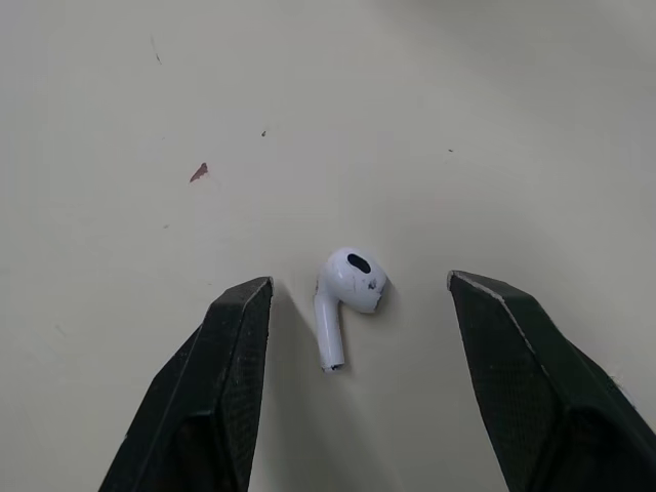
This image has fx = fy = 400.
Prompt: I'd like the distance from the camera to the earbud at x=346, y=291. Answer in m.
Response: 0.10 meters

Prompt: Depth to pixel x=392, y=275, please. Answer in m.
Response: 0.11 meters

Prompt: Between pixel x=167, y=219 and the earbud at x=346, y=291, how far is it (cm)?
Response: 6 centimeters

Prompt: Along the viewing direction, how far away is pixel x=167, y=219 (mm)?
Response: 117 millimeters

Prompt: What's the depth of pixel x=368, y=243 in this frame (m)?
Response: 0.11 meters

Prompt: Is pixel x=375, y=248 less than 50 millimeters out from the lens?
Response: no

